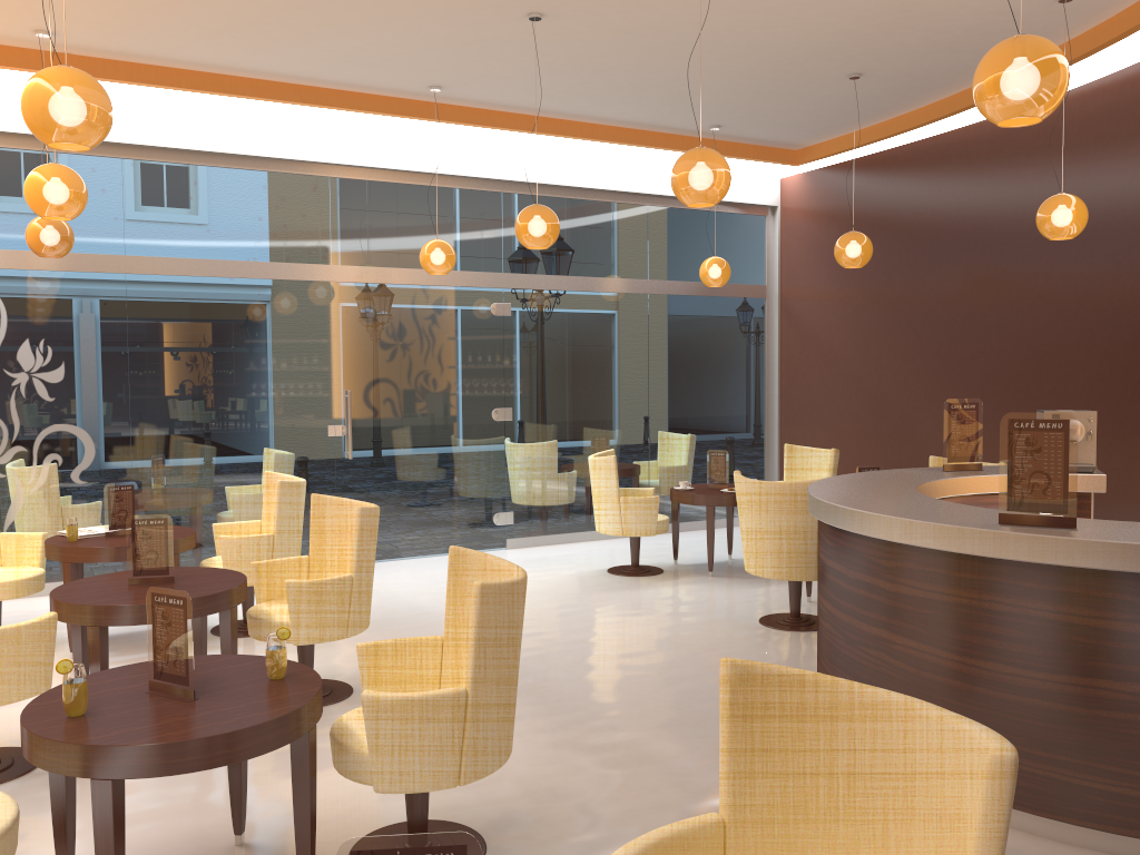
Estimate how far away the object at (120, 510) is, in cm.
623.9
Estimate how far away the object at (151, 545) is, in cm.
474.7
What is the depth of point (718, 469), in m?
8.509
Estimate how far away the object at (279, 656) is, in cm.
323.7
